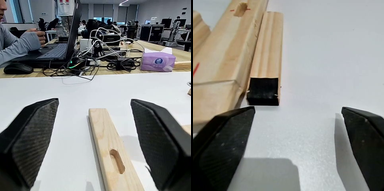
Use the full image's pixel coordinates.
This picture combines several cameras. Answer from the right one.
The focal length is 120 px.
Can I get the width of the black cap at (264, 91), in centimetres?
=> 2.4 cm
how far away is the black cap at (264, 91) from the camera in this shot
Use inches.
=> 4.0 in
